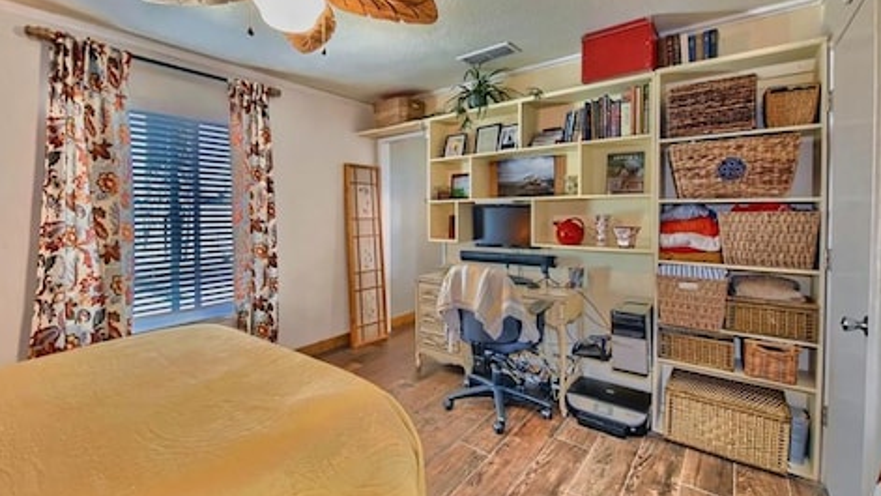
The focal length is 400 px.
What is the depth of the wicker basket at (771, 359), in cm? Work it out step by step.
Edges: (742, 361), (799, 361)
Actual size ~ 28.2 cm
Size in the image = 799 - 742 = 57 px
Depth = focal length * actual size / size in the image = 400 * 28.2 / 57 = 197.9 cm
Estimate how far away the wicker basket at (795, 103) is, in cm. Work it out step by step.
Edges: (762, 106), (820, 106)
Actual size ~ 29.3 cm
Size in the image = 820 - 762 = 58 px
Depth = focal length * actual size / size in the image = 400 * 29.3 / 58 = 202.1 cm
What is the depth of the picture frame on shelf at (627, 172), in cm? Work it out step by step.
Edges: (625, 151), (625, 194)
Actual size ~ 27.9 cm
Size in the image = 194 - 151 = 43 px
Depth = focal length * actual size / size in the image = 400 * 27.9 / 43 = 259.5 cm
